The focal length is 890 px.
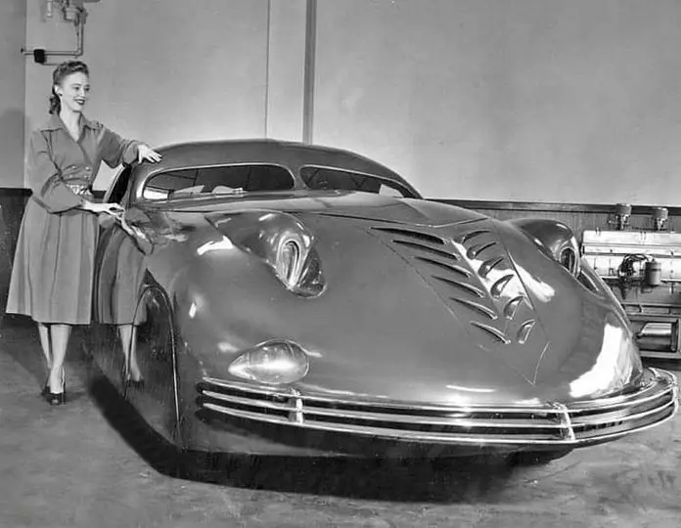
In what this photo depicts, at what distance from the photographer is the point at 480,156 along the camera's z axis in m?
5.84

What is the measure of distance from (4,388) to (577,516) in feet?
7.89

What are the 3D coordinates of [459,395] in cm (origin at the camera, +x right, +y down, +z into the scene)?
(27, 30, 204)

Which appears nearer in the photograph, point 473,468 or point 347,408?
point 347,408

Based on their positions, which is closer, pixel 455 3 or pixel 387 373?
pixel 387 373

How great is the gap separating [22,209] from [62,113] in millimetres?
2669

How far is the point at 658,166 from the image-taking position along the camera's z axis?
566 centimetres

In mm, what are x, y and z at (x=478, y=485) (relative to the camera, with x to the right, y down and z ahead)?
(384, 615, 2473)

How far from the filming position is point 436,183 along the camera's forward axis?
589 centimetres

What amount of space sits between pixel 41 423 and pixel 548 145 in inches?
151

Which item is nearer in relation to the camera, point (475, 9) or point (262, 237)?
point (262, 237)

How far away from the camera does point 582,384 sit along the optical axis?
84.4 inches

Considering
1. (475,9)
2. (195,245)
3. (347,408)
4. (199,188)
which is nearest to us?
(347,408)

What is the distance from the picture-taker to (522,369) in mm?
2137

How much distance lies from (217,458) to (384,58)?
381 centimetres

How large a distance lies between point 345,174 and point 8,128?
9.49ft

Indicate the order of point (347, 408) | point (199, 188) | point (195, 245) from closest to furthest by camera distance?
point (347, 408) → point (195, 245) → point (199, 188)

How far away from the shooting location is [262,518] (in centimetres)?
215

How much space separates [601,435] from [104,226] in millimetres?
2002

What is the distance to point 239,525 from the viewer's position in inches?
82.5

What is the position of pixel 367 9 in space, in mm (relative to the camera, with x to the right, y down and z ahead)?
(175, -1661, 5809)

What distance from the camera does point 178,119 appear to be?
587 cm

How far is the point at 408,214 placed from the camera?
8.63ft
